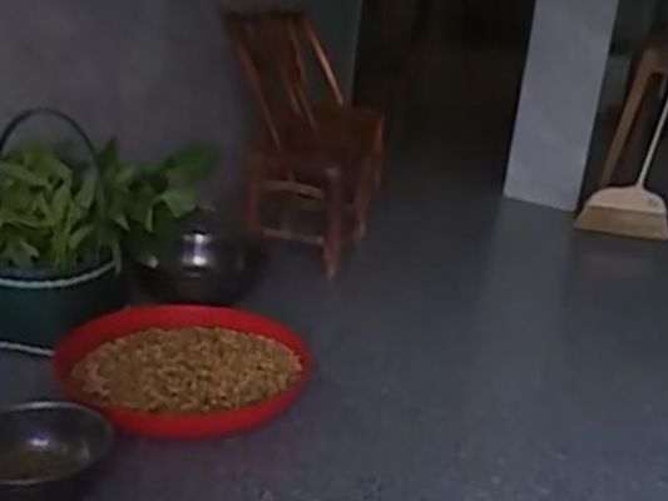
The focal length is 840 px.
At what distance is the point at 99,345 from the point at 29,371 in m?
0.127

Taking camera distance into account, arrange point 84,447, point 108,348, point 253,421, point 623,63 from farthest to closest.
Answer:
point 623,63, point 108,348, point 253,421, point 84,447

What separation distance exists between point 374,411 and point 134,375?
421 millimetres

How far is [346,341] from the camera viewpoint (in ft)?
5.062

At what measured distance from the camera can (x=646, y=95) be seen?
2567 millimetres

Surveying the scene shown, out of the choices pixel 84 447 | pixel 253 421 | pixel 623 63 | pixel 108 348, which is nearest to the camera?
pixel 84 447

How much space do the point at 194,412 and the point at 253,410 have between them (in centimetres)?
9.8

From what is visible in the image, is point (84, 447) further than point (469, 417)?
No

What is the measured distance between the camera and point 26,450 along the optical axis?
123.1 cm

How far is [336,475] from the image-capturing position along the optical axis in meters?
1.316

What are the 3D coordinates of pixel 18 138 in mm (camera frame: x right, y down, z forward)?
(-558, -198, 1497)

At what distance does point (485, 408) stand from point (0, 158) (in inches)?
38.69

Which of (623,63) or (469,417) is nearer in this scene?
(469,417)

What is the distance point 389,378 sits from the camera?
4.959 feet

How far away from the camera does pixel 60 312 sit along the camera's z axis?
4.825 feet

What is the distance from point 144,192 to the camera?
150.2 centimetres

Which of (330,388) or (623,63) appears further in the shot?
(623,63)

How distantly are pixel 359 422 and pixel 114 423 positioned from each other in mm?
430

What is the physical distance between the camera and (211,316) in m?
1.577

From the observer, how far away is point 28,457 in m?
1.229

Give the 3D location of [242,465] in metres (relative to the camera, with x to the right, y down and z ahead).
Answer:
(-0.141, 0.330, 1.299)

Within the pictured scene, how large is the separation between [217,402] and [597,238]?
1340 mm

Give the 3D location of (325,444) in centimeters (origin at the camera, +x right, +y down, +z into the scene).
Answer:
(-1.4, 31.2, 136.0)
